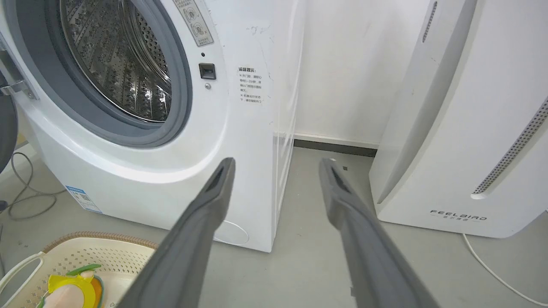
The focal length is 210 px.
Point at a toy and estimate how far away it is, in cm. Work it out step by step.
Location: (71, 290)
Edges: (48, 286), (103, 286)
Size in pixels = 103 - 48 = 55 px
Actual size ~ 10.5 cm
Distance from the camera = focal length * actual size / size in pixels = 210 * 10.5 / 55 = 40.1 cm
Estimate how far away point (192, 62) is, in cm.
29.8
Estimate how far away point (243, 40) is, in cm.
24.8
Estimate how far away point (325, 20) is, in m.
0.651
